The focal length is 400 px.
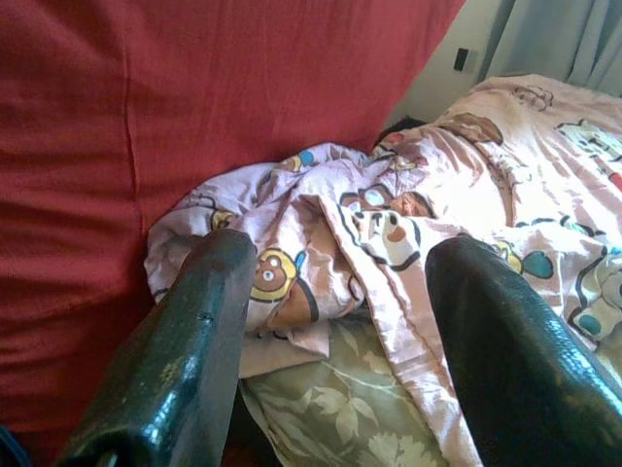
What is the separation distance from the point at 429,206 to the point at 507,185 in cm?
21.0

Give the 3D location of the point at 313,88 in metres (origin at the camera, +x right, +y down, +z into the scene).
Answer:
(0.002, -0.223, 0.609)

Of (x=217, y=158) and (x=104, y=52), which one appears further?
(x=217, y=158)

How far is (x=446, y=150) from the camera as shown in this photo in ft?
2.991

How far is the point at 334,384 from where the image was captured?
50.0cm

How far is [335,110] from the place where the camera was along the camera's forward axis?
2.354 feet

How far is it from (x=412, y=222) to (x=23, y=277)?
52.1 centimetres

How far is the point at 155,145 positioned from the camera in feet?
1.520

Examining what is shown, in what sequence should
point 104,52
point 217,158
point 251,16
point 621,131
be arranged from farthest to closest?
point 621,131
point 217,158
point 251,16
point 104,52

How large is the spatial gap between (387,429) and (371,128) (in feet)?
2.111

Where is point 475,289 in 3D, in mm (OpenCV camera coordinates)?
(33, 12, 78)

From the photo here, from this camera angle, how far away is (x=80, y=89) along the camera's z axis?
1.143 ft

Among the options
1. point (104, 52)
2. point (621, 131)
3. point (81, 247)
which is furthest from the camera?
point (621, 131)

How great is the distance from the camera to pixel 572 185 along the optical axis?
84.1cm

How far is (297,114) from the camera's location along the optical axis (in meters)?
0.643

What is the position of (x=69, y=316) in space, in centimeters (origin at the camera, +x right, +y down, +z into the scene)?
(-32.9, 11.5, 53.1)

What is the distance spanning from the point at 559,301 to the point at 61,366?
72.5cm

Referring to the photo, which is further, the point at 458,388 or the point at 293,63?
the point at 293,63

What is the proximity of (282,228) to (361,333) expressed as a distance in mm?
180

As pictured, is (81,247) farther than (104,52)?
Yes

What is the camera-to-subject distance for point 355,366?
1.662 feet

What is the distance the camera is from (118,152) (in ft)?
1.407

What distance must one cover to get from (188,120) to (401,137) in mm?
719
